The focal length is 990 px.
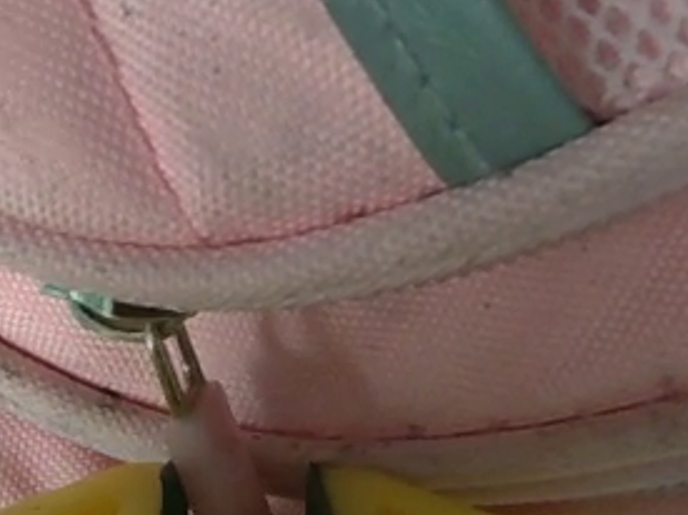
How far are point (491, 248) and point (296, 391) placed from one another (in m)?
0.031

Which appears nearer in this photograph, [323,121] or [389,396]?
[323,121]

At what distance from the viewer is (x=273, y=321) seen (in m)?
0.085

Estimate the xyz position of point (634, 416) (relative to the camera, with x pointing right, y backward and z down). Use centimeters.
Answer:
(2.3, -8.5, 1.3)

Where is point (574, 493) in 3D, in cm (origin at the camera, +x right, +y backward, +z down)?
(2.0, -9.2, 2.1)

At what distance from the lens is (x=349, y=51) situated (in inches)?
2.45

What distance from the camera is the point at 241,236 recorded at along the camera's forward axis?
0.228 ft

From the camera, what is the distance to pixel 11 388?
0.091m

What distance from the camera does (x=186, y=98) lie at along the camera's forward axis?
0.220 ft

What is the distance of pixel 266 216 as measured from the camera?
68mm

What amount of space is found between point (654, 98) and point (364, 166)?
0.060 feet

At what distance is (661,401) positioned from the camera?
0.277 feet

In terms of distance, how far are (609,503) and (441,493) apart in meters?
0.016

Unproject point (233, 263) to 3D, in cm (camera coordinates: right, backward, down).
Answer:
(-0.8, -7.0, 0.0)

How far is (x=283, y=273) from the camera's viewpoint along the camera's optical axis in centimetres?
6.9

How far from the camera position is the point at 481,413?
89 mm

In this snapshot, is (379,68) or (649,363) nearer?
(379,68)

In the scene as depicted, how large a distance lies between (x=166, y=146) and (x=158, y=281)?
0.010 m

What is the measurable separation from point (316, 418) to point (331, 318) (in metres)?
0.012

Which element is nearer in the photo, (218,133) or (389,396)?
(218,133)
